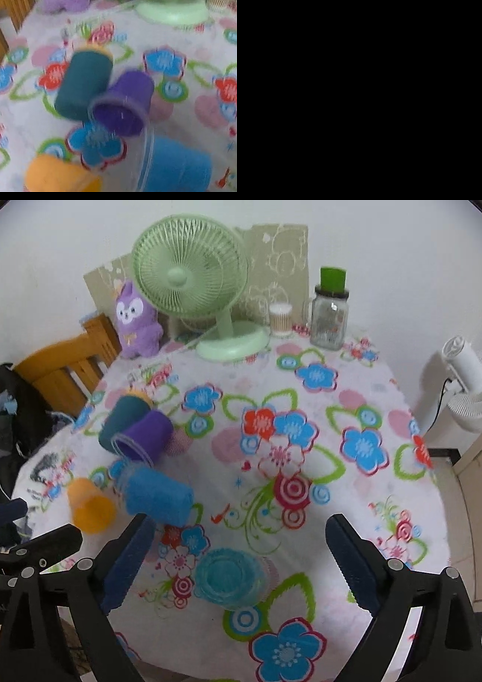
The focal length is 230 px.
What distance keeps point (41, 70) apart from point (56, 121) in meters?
0.123

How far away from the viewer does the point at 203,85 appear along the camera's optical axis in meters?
0.358

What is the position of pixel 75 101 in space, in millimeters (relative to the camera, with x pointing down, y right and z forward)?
(6, -56, 290)

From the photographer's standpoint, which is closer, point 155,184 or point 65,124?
point 155,184

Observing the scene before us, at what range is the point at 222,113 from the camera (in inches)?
12.66

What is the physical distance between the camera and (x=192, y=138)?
0.982 ft

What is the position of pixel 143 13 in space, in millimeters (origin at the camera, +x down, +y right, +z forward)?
(-191, 48, 490)

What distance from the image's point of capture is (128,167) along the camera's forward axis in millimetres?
280

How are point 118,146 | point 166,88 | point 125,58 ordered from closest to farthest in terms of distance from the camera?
point 118,146 < point 166,88 < point 125,58

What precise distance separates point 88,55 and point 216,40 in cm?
27.3

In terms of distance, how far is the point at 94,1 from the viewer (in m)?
0.548

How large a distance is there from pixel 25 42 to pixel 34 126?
0.231 metres

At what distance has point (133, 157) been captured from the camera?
0.942 feet

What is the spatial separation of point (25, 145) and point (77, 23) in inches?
11.62

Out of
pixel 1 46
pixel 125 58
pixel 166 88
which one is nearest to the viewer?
pixel 166 88

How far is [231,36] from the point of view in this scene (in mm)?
448

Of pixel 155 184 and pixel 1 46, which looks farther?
pixel 1 46

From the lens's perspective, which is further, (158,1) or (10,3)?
(10,3)

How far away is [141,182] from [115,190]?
6.0cm

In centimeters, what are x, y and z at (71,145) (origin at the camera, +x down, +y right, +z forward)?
(6.7, -6.7, 30.4)

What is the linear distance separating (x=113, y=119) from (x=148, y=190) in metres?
0.109

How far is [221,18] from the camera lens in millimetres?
496

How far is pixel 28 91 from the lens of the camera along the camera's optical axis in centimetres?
37.5
